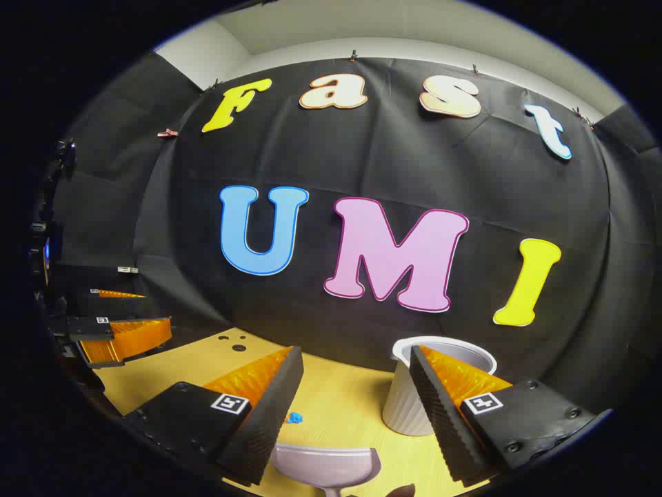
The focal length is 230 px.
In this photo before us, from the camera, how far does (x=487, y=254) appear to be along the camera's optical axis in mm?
498

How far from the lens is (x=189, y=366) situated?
49.8cm

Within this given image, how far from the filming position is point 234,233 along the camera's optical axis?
77.0 centimetres

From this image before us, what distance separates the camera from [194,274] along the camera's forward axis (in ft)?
2.997

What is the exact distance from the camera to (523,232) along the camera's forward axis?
44.9 centimetres

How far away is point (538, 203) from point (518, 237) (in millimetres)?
148

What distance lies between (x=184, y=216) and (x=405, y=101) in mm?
1080

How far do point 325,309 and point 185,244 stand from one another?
773mm

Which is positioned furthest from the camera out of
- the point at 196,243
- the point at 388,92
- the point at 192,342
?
the point at 196,243

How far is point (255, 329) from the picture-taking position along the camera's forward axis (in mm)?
837

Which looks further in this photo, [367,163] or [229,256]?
[229,256]

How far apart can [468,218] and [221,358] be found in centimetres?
92.8

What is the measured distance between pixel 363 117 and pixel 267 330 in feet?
3.090

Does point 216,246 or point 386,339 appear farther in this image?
point 216,246

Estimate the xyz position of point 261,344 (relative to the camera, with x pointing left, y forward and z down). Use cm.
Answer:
(29.3, 79.6, 44.0)

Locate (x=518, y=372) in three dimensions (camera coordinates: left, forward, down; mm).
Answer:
(-653, 447, 506)

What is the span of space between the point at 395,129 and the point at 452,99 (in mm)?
255

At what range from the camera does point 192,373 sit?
0.466 meters

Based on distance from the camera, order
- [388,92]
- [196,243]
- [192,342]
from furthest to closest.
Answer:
[196,243]
[192,342]
[388,92]

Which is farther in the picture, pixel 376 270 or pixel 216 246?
pixel 216 246

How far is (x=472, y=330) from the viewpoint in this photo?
20.64 inches

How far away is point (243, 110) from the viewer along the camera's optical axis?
73.5cm

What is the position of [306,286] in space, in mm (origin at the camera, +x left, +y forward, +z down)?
(81, 703, 137)
